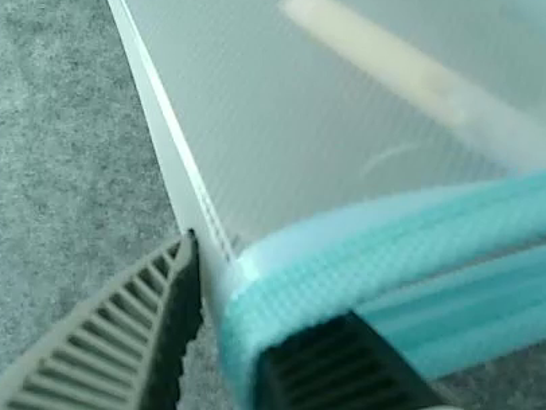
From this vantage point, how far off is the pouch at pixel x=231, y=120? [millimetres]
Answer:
170 millimetres, roughly.
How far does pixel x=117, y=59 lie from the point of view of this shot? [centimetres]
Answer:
It's roughly 21.9 centimetres from the lens.
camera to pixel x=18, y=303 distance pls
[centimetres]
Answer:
Looks like 20.8 centimetres.
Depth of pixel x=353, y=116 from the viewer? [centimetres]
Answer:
Depth: 17.5 centimetres.
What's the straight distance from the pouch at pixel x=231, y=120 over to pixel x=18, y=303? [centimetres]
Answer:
10.1 centimetres
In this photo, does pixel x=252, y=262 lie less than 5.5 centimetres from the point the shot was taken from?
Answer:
no
